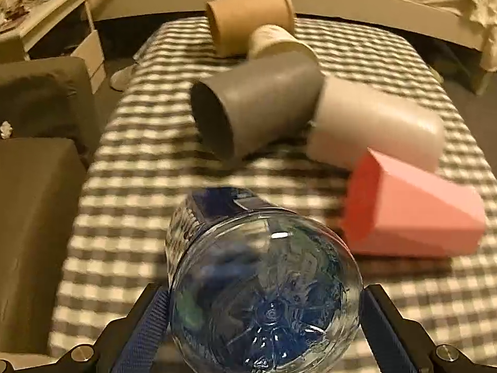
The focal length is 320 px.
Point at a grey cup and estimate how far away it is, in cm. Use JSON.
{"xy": [256, 103], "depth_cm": 22.7}
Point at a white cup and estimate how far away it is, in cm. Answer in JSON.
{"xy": [268, 39], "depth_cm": 27.6}
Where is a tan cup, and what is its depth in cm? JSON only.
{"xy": [236, 15], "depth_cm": 31.3}
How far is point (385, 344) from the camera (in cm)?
8.5
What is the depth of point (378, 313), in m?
0.093
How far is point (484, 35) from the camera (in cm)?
104.8
